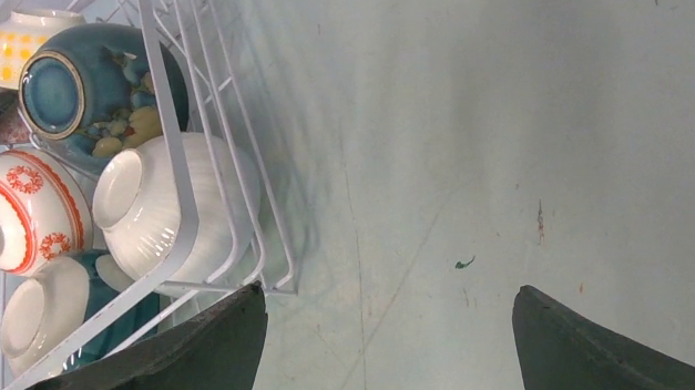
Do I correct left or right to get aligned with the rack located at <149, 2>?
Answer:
left
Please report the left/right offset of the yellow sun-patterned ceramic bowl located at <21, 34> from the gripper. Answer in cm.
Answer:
left by 31.6 cm
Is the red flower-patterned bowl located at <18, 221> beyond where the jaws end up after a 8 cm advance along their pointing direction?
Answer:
yes
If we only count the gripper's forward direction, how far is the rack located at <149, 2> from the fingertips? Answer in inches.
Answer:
~9.6 in
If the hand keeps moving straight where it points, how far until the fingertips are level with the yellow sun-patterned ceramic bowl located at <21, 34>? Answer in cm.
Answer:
~31.1 cm
